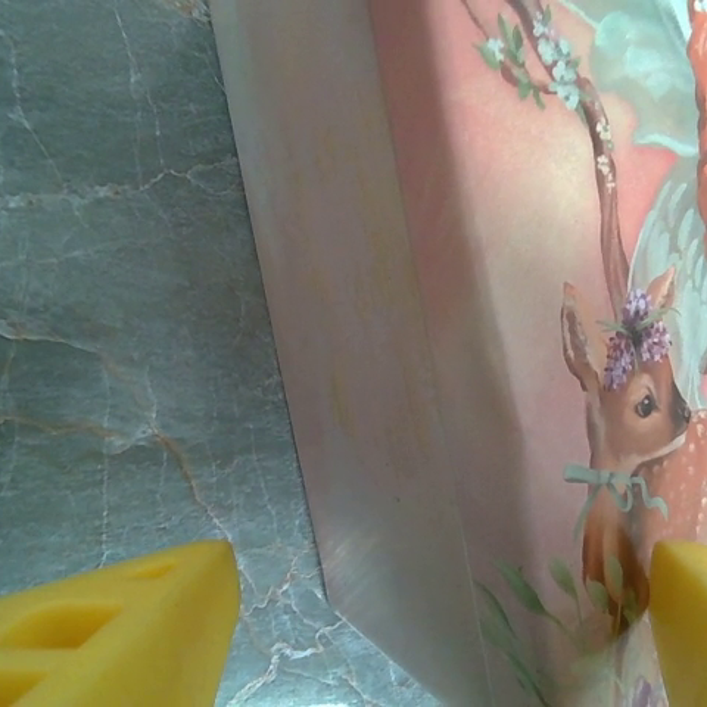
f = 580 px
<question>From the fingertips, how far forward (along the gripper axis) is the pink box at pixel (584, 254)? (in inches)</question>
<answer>0.5 in</answer>
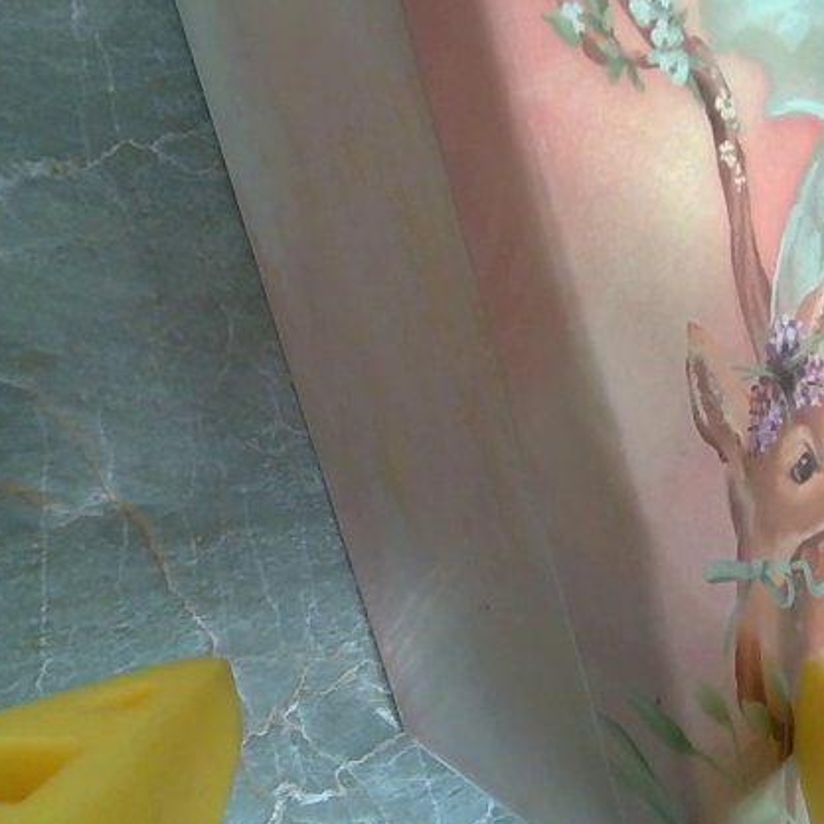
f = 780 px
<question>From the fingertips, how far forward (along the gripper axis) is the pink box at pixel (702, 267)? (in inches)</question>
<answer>0.5 in</answer>
